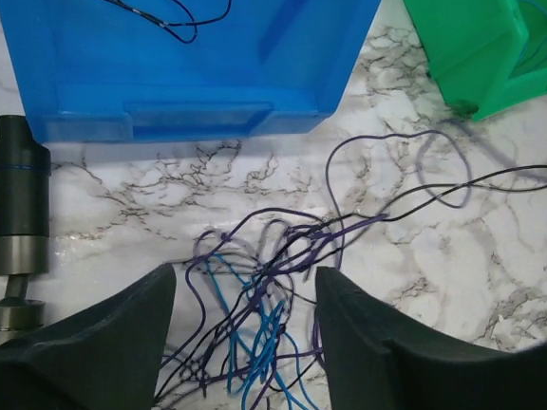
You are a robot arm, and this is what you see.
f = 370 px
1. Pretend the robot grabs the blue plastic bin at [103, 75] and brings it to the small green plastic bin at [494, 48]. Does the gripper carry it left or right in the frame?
right
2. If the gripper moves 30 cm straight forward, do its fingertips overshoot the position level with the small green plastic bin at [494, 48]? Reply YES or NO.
YES
